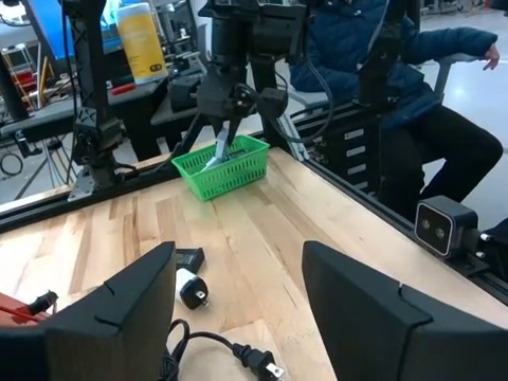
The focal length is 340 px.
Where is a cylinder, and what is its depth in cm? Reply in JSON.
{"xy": [138, 31], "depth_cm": 97.1}
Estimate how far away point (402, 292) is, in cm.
7.1
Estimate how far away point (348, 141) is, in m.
0.737
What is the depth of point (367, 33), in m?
1.213
